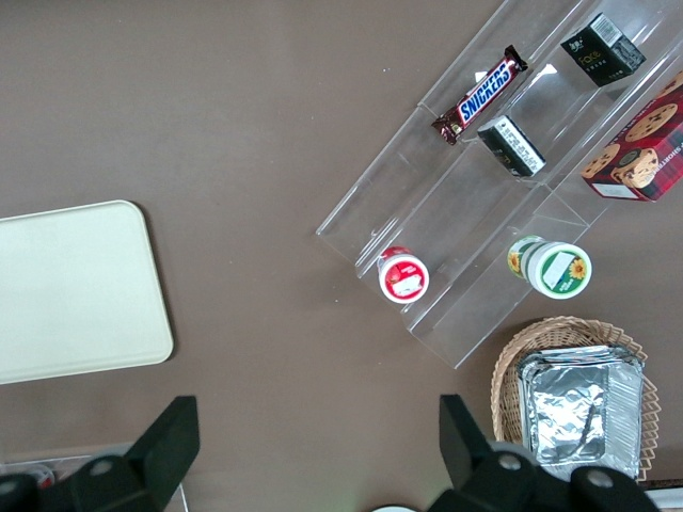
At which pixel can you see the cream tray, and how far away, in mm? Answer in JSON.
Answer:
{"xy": [75, 288], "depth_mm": 644}

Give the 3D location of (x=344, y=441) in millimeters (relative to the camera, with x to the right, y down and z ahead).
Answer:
(-6, 301, 678)

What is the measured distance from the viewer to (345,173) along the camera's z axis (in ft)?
1.978

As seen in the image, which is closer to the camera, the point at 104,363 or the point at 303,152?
the point at 303,152

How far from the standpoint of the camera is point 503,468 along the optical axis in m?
0.098

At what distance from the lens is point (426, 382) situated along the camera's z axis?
660 mm

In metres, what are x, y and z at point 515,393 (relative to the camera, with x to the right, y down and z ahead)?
(0.249, 0.208, 0.631)

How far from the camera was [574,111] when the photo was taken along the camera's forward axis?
57.2 cm

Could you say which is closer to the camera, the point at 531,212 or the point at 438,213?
the point at 531,212

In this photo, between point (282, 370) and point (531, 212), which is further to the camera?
point (282, 370)

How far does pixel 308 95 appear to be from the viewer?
22.95 inches

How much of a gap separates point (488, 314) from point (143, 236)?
504mm

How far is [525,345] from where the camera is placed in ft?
2.043

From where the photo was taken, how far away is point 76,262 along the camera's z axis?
63.6 cm

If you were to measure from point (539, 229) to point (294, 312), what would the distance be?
36.2 centimetres

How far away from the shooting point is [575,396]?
59.2 centimetres

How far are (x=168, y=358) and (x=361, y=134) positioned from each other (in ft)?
1.472

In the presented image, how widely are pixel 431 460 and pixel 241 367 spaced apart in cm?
34.0
